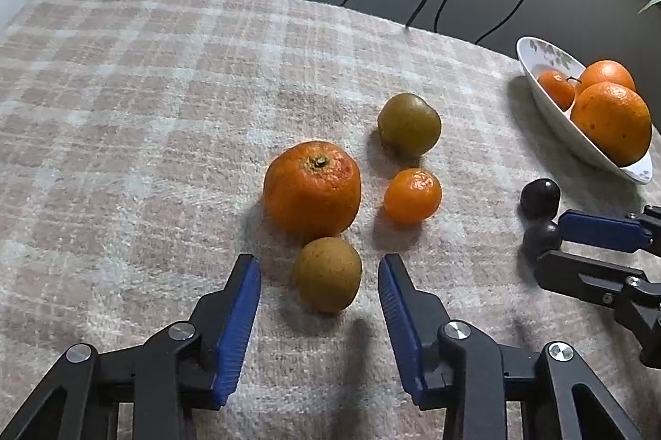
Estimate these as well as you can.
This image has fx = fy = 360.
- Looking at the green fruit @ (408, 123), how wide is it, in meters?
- about 0.032 m
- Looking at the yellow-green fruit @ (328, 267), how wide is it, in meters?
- about 0.023 m
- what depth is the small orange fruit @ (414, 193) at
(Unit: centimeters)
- about 14.6 cm
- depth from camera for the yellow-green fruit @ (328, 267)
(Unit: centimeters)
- about 11.5 cm
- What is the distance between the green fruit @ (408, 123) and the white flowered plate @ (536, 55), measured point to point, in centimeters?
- about 22.4 cm
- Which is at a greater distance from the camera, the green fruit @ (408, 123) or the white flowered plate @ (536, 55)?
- the white flowered plate
